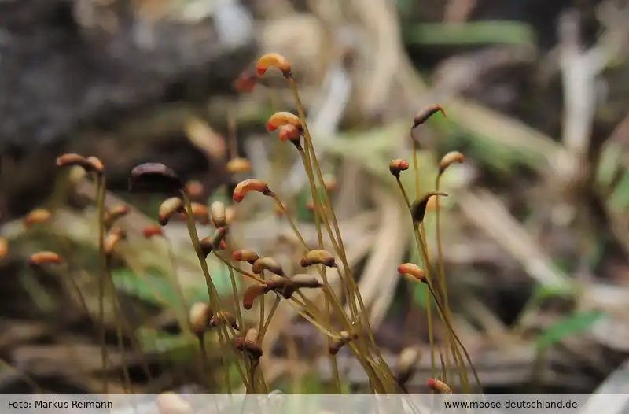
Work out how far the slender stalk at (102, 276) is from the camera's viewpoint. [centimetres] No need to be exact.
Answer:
5 cm
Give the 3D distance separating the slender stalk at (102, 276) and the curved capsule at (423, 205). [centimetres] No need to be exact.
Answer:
2 cm
